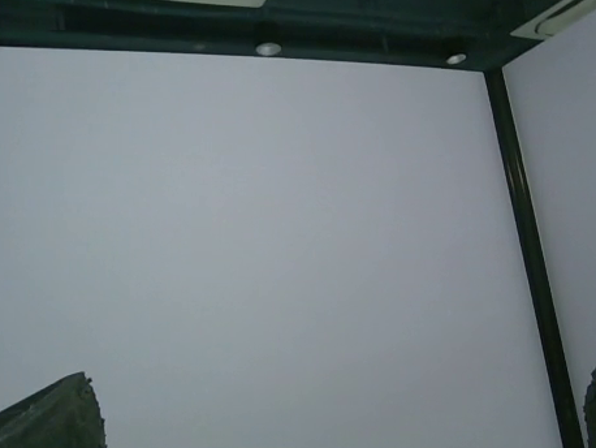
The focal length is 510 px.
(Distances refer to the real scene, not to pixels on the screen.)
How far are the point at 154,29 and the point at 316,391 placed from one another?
0.615 meters

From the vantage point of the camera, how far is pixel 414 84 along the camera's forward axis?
1010mm

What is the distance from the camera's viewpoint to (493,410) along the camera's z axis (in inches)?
37.41

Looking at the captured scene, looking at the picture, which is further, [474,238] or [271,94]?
[474,238]

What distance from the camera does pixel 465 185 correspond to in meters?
1.019

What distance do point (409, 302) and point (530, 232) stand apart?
34.8 cm

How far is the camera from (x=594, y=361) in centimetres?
97.1

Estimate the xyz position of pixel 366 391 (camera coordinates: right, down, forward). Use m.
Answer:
(0.115, 0.279, 0.845)

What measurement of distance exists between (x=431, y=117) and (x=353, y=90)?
0.182 m

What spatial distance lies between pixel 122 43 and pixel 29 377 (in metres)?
0.482

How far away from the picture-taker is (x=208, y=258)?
778 millimetres

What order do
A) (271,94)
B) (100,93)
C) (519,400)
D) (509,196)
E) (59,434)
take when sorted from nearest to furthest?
(59,434), (100,93), (271,94), (519,400), (509,196)

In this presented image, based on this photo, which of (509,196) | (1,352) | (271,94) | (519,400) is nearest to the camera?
(1,352)

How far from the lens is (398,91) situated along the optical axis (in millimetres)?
990

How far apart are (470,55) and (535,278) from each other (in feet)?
1.590

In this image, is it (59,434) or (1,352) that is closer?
(59,434)

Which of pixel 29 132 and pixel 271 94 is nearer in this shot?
pixel 29 132

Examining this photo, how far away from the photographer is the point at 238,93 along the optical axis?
0.848m

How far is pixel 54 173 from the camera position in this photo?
2.341 ft

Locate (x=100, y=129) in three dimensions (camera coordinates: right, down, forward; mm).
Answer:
(-282, -136, 749)

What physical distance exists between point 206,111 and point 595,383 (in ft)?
2.575

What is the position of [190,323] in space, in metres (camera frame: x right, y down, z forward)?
(-0.154, 0.144, 0.750)

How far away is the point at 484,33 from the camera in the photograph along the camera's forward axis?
965mm
